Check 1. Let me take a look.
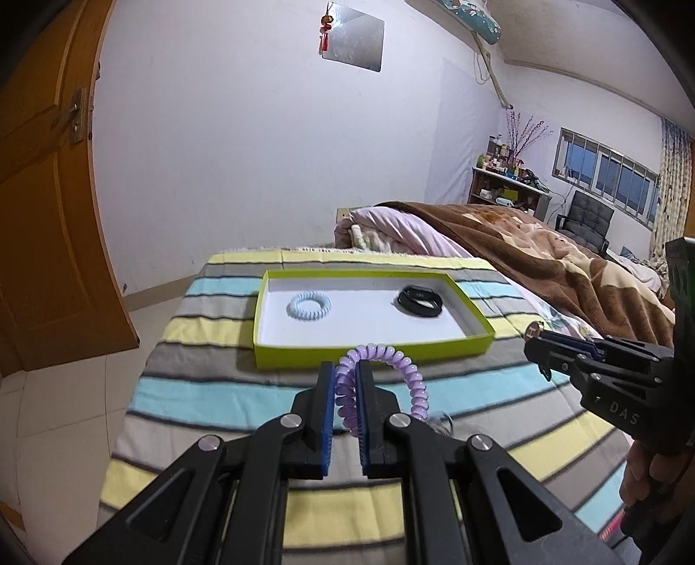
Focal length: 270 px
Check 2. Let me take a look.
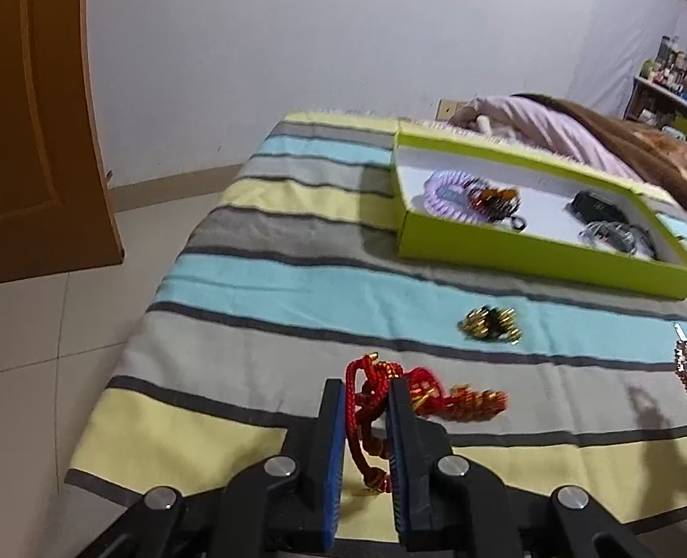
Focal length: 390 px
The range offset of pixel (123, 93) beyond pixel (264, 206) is 0.684 meters.
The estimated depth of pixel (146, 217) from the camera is 1.134 meters.
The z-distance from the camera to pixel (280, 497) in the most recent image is 0.067 meters.
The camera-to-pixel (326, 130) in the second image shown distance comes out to 0.410 meters.
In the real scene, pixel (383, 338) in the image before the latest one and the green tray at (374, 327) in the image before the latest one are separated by 0.020 meters, point to point.
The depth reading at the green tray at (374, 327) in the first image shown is 0.325 meters.
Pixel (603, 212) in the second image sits 0.334 meters from the camera.
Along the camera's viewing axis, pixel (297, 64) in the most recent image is 1.119 meters out.
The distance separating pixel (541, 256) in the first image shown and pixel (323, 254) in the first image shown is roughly 0.812 meters.
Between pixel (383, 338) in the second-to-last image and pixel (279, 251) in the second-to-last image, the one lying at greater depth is pixel (279, 251) in the second-to-last image.
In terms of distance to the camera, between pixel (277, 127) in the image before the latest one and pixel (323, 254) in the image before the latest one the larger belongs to pixel (277, 127) in the image before the latest one.
